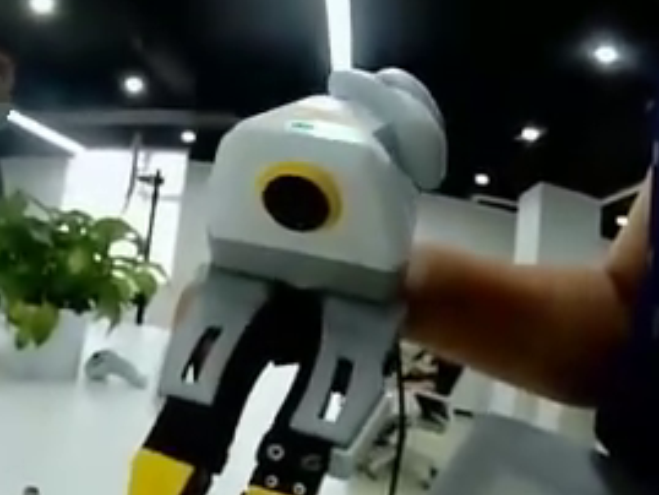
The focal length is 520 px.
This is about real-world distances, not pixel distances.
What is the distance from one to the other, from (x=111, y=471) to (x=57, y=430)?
0.139 metres

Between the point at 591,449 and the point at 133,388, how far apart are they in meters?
0.795

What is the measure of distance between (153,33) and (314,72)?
1.283 m

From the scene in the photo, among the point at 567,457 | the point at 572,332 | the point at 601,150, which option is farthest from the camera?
the point at 601,150

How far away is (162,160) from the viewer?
201.75 inches

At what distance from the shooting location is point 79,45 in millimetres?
3604

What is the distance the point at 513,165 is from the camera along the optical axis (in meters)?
4.963

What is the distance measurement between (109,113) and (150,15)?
162.2 cm

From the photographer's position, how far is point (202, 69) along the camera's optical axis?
409.5 centimetres

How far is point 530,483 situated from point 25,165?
5.908 metres

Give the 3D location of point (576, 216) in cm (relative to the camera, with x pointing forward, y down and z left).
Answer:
(466.0, -41.3, -242.6)

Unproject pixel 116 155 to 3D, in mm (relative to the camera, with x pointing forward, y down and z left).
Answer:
(5169, -1055, 2195)

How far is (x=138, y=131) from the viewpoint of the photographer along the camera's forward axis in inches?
197.79

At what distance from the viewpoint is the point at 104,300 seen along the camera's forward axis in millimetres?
821

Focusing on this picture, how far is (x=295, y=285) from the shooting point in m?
0.200

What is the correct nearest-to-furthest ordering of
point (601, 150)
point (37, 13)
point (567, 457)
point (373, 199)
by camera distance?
1. point (373, 199)
2. point (567, 457)
3. point (37, 13)
4. point (601, 150)

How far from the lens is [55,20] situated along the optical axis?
323.8 centimetres

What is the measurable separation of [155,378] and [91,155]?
4878 mm

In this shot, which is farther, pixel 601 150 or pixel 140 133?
pixel 140 133

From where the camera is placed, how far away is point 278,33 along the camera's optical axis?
3.526m

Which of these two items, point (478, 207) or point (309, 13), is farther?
point (478, 207)

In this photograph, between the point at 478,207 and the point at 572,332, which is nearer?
the point at 572,332

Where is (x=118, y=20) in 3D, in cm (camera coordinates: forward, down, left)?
(333.3, -173.6, 138.4)
